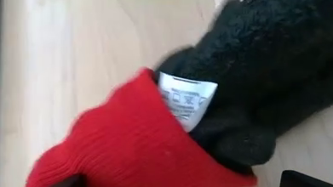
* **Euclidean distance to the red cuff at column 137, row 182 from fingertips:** 0.024 meters.
